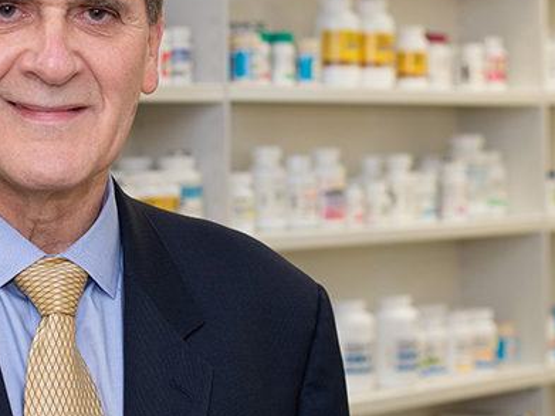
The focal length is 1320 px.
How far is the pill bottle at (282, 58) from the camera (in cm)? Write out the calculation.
Opposite edges: (281, 32), (285, 85)
Real size ≈ 13.0 cm
Size in pixels = √((285 - 281)² + (85 - 32)²) = 53 px
Distance = focal length · real size / size in pixels = 1320 · 13.0 / 53 = 323.8 cm
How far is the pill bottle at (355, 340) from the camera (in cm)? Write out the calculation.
Opposite edges: (352, 300), (365, 392)
Real size ≈ 23.6 cm
Size in pixels = √((365 - 352)² + (392 - 300)²) = 93 px
Distance = focal length · real size / size in pixels = 1320 · 23.6 / 93 = 335.0 cm
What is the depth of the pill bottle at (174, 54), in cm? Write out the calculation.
Opposite edges: (176, 25), (176, 83)
Real size ≈ 13.1 cm
Size in pixels = 83 - 25 = 58 px
Distance = focal length · real size / size in pixels = 1320 · 13.1 / 58 = 298.1 cm
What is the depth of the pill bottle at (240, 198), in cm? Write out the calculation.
Opposite edges: (242, 171), (241, 231)
Real size ≈ 14.3 cm
Size in pixels = √((242 - 241)² + (231 - 171)²) = 60 px
Distance = focal length · real size / size in pixels = 1320 · 14.3 / 60 = 314.6 cm
